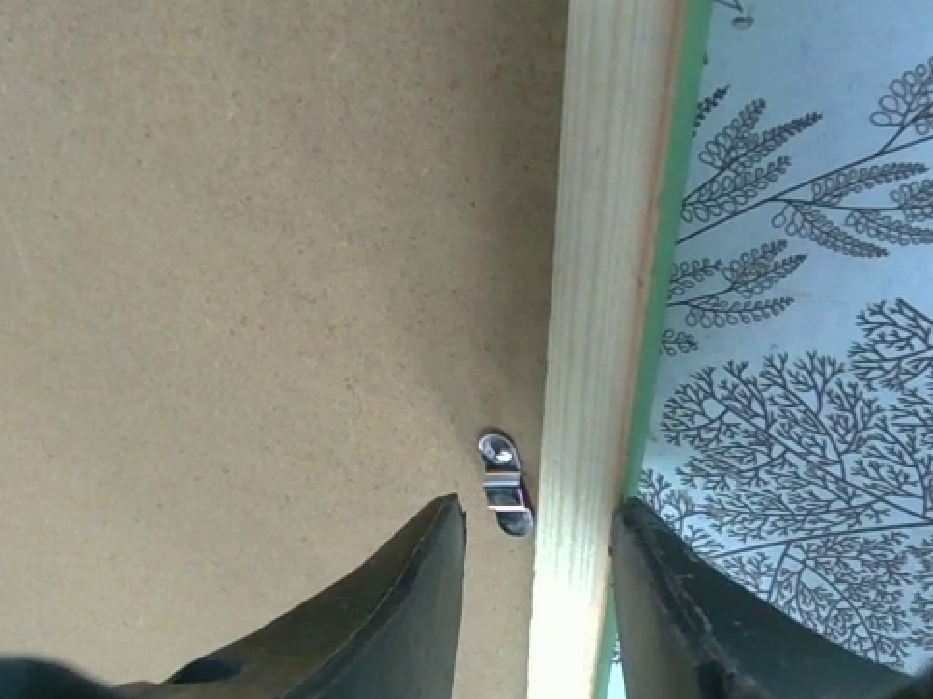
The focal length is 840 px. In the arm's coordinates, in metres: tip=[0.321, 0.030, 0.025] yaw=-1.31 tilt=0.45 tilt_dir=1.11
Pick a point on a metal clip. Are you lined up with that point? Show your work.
Metal clip: pixel (501, 458)
Spot straight below the gripper: (557, 477)
Gap right in the image ≈ -0.012 m
Gap up in the image ≈ 0.001 m
Image right, in the arm's axes = (cos(yaw), sin(yaw)) = (cos(-1.31), sin(-1.31)) = (0.258, -0.966)
Image up, in the arm's axes = (-sin(yaw), cos(yaw)) = (0.966, 0.258)
Move = gap right × image right + gap up × image up = -0.012 × (0.258, -0.966) + 0.001 × (0.966, 0.258) = (-0.002, 0.012) m
Target = tip + move = (0.321, 0.030) + (-0.002, 0.012) = (0.319, 0.042) m
Distance to move = √((-0.002)² + 0.012²) = 0.012 m
Lined up (within 0.02 m)? 0.012 < 0.02, so yes
